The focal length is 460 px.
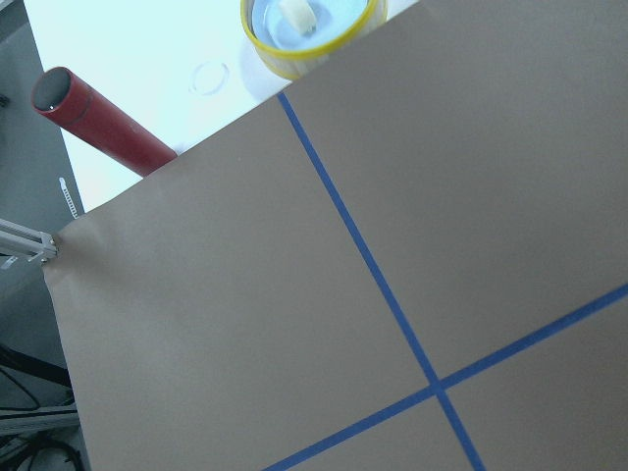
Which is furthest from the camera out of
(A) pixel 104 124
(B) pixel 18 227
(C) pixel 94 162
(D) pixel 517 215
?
(C) pixel 94 162

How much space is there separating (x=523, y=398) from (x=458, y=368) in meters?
0.060

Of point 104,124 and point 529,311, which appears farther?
point 104,124

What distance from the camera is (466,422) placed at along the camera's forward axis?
41.7 cm

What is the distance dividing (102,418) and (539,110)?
578 millimetres

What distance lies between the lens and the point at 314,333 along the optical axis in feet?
1.553

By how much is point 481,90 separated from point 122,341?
0.489m

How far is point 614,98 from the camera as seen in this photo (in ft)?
1.458

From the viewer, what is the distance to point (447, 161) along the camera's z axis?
1.562 feet

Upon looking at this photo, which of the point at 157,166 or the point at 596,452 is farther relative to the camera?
the point at 157,166

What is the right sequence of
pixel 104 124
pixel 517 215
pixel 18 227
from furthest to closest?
pixel 18 227 → pixel 104 124 → pixel 517 215

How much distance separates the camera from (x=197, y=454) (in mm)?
478

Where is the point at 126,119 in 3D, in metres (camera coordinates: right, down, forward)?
(-0.212, -0.134, 0.513)

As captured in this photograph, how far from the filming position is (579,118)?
17.71 inches

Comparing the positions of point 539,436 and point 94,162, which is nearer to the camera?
point 539,436

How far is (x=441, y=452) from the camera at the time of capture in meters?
0.417

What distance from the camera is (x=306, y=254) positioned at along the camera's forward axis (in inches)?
19.47

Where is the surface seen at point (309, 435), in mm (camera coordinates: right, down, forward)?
(-5, 195, 452)

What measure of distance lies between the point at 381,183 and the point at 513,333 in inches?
7.77

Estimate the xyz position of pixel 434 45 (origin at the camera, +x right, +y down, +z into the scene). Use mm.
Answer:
(133, -214, 508)

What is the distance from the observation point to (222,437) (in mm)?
475

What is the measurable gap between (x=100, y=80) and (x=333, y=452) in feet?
1.904

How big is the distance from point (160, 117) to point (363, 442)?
467 millimetres
